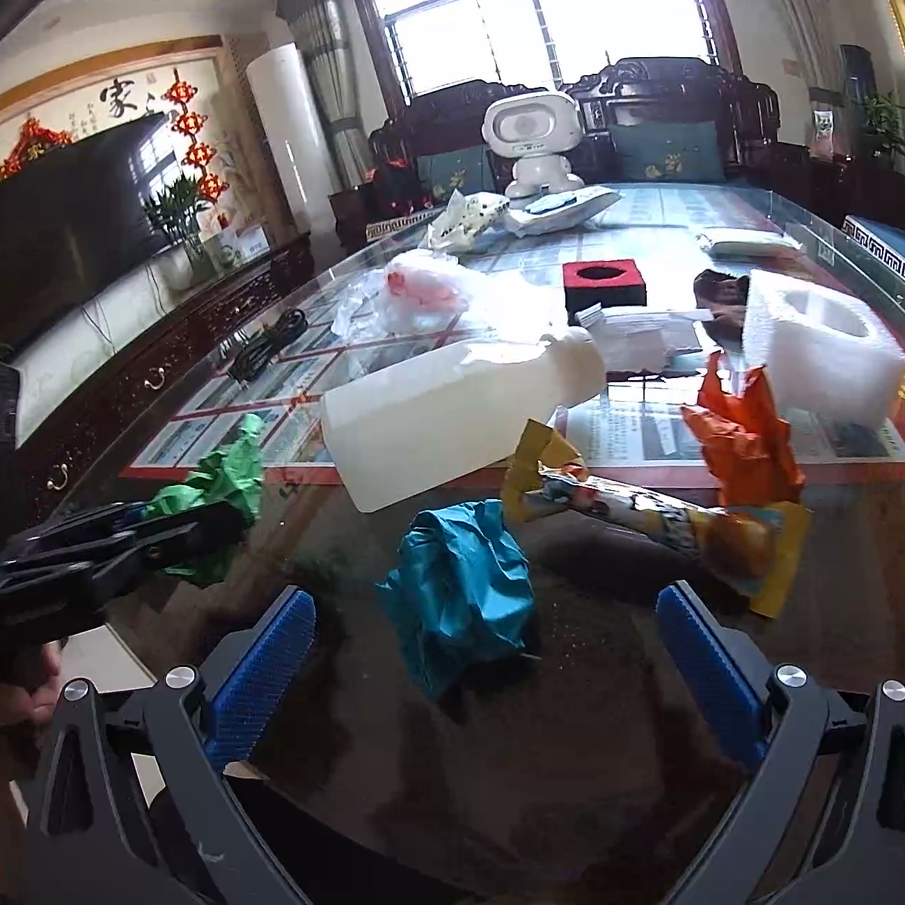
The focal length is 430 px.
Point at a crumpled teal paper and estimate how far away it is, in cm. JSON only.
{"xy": [466, 592], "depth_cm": 12.1}
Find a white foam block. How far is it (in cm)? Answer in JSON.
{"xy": [828, 356], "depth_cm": 14.9}
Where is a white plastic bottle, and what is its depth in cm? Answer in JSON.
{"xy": [445, 425], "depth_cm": 18.1}
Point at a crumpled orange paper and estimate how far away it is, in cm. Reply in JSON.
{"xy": [744, 439], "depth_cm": 12.8}
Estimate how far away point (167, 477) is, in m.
0.29
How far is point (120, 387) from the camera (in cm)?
105.8
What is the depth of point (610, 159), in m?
1.58
